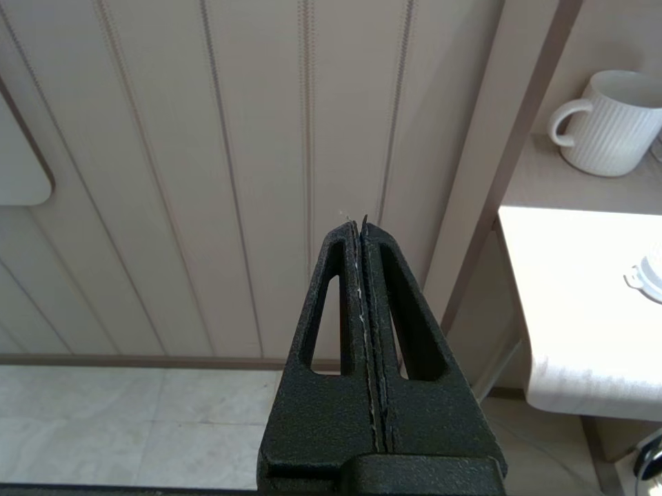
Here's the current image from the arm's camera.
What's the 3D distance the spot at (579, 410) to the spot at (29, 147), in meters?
~0.770 m

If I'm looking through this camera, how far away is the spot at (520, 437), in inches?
Roughly 42.1 in from the viewpoint.

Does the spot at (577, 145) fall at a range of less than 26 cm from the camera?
no

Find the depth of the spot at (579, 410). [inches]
Roughly 15.7 in.

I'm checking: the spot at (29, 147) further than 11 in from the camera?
yes

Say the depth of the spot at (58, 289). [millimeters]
Estimated at 911 mm.

